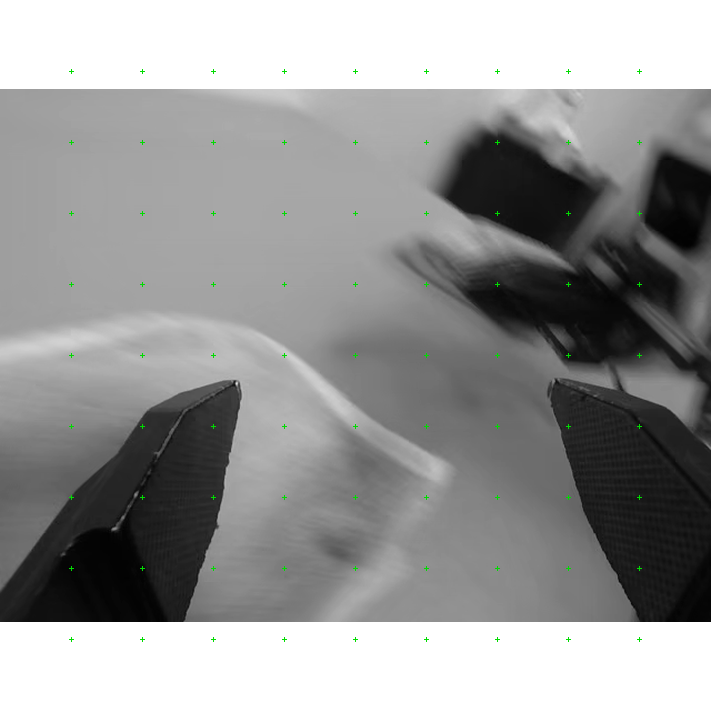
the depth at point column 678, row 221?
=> 7.4 inches
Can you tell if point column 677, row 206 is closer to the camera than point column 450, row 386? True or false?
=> true
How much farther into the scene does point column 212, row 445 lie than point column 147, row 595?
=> 1.0 inches
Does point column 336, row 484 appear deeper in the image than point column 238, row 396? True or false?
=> true
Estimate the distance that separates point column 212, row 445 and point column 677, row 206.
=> 8.4 inches
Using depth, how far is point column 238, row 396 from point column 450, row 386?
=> 8.6 inches
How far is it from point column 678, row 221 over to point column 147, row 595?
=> 9.1 inches
